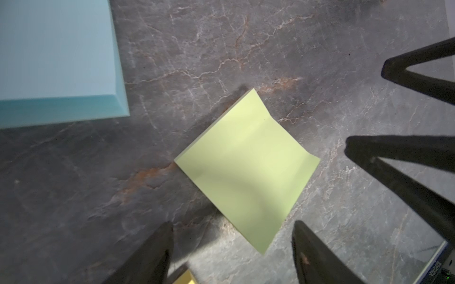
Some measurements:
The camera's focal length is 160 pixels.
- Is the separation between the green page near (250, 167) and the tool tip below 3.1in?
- Yes
